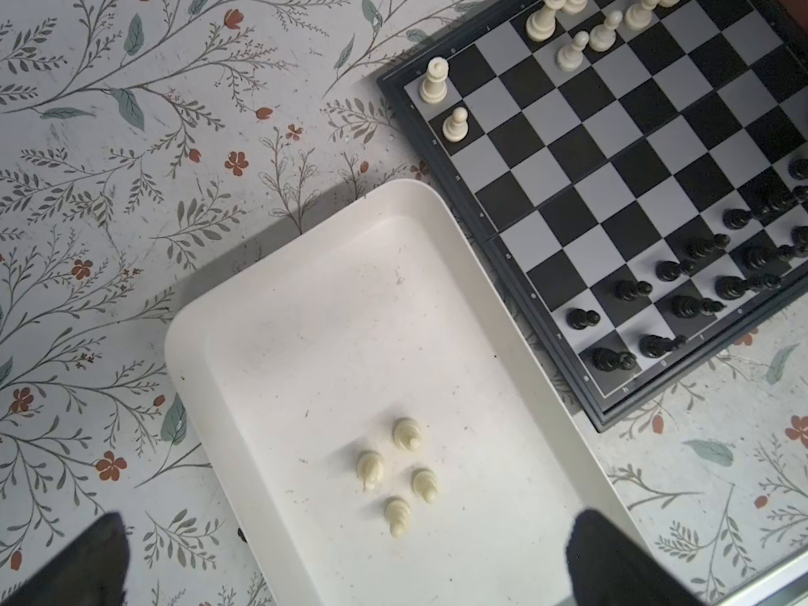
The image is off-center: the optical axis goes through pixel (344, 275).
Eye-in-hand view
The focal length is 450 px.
[request] With x right, y down, z forward as the camera axes, give the position of the black pawn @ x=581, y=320 relative to the gripper's fingertips in mm.
[reply] (138, -29, 171)
